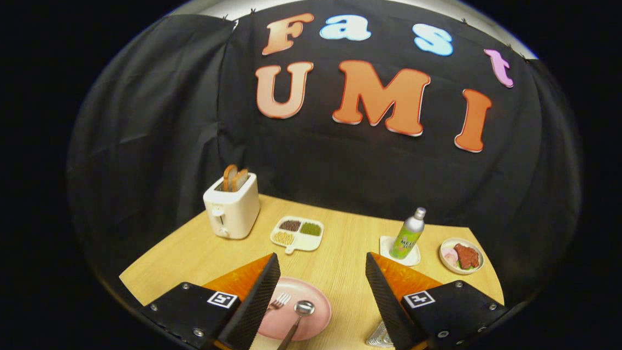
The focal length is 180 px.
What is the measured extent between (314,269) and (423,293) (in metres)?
0.415

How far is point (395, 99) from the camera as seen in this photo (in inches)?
22.84

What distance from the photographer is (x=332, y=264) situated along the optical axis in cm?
42.8

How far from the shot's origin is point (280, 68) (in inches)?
27.82

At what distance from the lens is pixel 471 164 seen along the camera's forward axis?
524 mm

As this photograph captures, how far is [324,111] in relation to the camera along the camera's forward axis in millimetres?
705

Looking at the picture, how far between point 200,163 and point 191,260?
0.660 m

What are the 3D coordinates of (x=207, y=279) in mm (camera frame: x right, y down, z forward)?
(-272, 298, 322)

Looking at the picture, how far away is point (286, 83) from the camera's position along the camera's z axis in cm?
72.5

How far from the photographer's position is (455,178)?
57.3 centimetres

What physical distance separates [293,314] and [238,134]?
0.948 metres

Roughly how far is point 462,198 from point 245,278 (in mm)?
863

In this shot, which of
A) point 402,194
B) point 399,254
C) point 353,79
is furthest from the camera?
point 402,194

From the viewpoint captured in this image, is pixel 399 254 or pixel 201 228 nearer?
pixel 399 254

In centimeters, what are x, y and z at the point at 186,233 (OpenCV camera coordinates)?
(-44.0, 22.4, 47.8)

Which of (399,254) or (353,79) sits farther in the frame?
(353,79)

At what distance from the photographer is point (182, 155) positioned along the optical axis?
799mm
